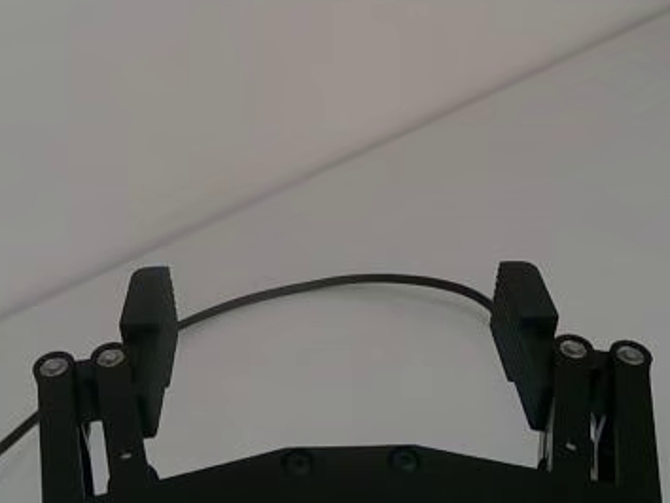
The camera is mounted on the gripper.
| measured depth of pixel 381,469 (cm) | 11 |
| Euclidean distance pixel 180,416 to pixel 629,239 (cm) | 25 |
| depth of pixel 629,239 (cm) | 40 |
